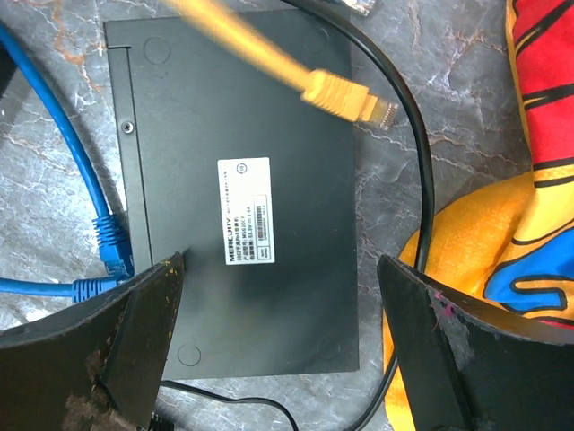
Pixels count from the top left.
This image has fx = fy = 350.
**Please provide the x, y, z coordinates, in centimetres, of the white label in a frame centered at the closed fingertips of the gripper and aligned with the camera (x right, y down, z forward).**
[-1.5, -3.7, -0.1]

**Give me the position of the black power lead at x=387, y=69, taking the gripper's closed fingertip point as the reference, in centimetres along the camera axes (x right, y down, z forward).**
[4.2, -7.8, -1.4]

